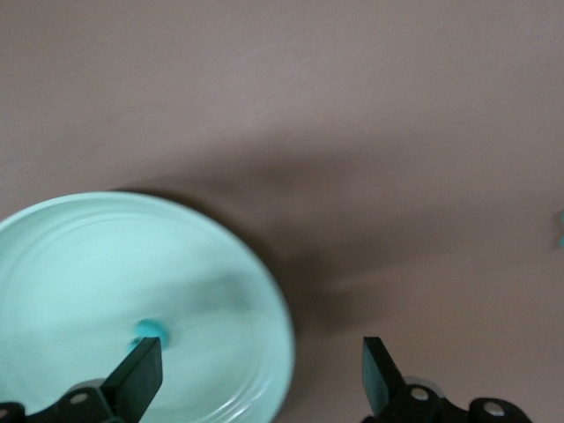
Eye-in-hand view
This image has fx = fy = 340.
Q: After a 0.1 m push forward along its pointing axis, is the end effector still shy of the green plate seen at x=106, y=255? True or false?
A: False.
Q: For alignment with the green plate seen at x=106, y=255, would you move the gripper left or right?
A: Left.
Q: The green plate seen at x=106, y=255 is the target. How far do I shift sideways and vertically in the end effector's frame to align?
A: Left 0.097 m, then up 0.035 m.
